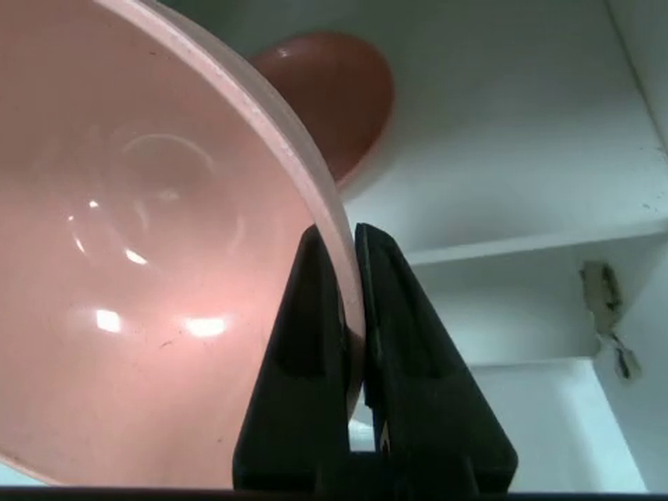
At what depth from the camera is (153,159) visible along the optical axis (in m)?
0.140

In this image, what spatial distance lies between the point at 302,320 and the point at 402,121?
0.260 metres

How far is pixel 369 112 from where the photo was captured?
1.070 ft

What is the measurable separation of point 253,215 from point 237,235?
11mm

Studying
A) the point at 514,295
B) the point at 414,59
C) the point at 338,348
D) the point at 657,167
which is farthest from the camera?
the point at 514,295

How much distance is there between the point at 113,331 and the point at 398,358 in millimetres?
122

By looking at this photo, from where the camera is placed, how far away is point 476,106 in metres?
0.303

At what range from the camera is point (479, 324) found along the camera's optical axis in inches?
20.44

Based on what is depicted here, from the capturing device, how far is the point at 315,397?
73 mm

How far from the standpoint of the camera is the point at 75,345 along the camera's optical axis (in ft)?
0.518

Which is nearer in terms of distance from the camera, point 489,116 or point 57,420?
point 57,420

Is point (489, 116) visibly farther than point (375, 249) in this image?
Yes

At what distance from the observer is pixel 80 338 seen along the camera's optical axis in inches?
6.25

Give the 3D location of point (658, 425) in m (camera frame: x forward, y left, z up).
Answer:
(0.329, -0.229, -0.123)

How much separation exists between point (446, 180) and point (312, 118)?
0.121m

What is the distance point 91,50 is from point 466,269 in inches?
19.25

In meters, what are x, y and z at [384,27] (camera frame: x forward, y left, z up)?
(0.371, -0.041, 0.182)

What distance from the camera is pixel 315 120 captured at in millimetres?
348

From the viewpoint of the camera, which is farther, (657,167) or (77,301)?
(657,167)

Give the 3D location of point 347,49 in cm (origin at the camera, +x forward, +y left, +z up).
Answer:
(35.2, -1.0, 15.6)

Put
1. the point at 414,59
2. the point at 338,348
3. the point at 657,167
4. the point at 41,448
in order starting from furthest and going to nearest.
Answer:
the point at 414,59 → the point at 657,167 → the point at 41,448 → the point at 338,348

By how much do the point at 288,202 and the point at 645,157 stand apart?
0.218m

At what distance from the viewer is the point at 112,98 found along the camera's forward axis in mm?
125
